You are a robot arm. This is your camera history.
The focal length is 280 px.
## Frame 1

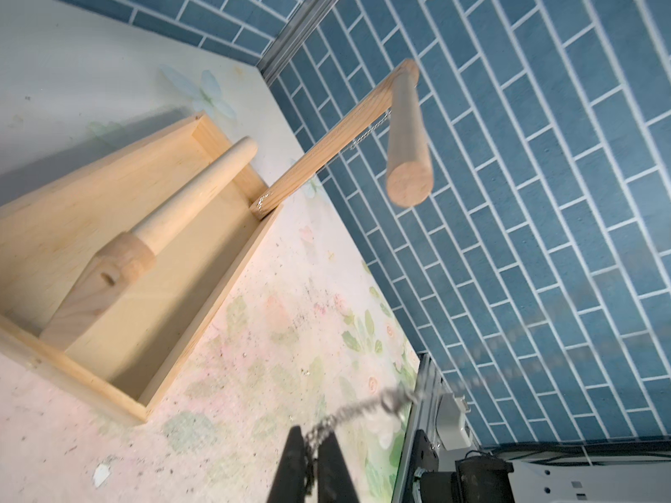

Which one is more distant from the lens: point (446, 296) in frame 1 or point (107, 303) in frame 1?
Between point (446, 296) in frame 1 and point (107, 303) in frame 1, the more distant from the lens is point (446, 296) in frame 1.

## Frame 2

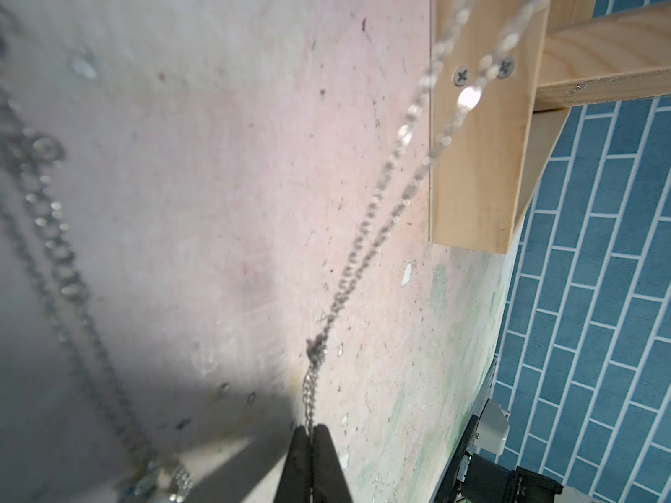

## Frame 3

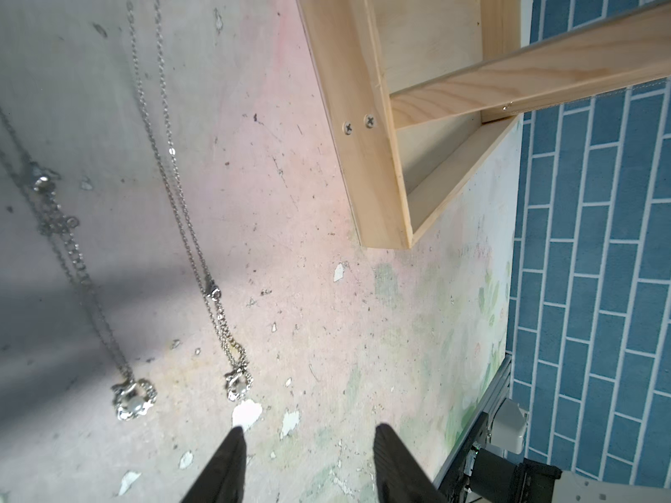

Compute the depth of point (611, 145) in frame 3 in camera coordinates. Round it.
Looking through the camera, point (611, 145) in frame 3 is about 54 centimetres away.

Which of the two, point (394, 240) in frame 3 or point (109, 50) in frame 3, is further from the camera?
Of the two, point (394, 240) in frame 3 and point (109, 50) in frame 3, the farther is point (394, 240) in frame 3.

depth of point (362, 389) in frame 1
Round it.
Point (362, 389) in frame 1 sits 44 centimetres from the camera.

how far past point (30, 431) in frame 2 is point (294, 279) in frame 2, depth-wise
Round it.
The extra depth of point (294, 279) in frame 2 over point (30, 431) in frame 2 is 4 centimetres.

